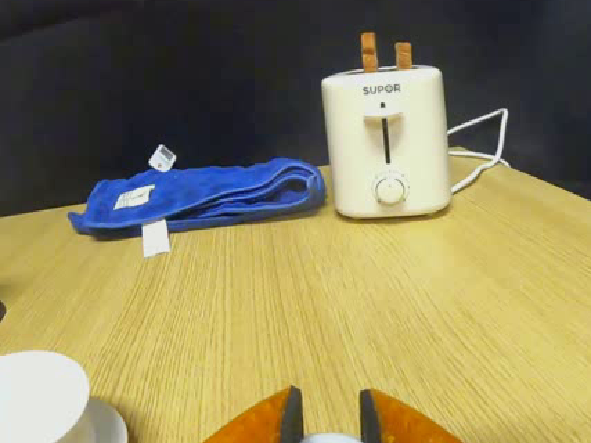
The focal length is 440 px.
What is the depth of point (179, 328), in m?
0.303
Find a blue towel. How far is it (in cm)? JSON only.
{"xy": [219, 194], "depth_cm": 52.3}
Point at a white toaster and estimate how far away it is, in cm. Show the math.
Pixel: (379, 104)
Opposite edges: (328, 146), (446, 137)
Size in the image = √((446 - 328)² + (146 - 137)²) = 118 px
Real size ≈ 12.2 cm
Depth = focal length × real size / size in the image = 440 × 12.2 / 118 = 45.5 cm
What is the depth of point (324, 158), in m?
0.691
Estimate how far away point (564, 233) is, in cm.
37.3
